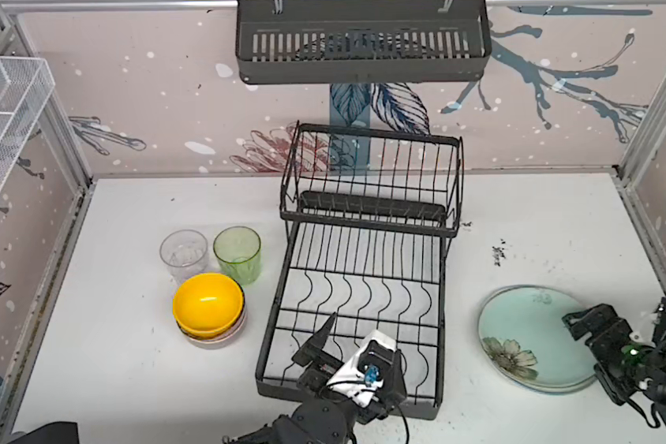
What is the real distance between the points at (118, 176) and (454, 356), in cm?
81.7
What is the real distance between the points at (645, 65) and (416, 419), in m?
0.777
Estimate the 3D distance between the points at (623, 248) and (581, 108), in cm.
29.3
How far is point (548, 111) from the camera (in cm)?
116.4
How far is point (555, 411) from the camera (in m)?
0.909
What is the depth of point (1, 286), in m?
0.991
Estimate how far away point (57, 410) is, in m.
0.901
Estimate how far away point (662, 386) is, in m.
0.633
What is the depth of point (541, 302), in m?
0.987
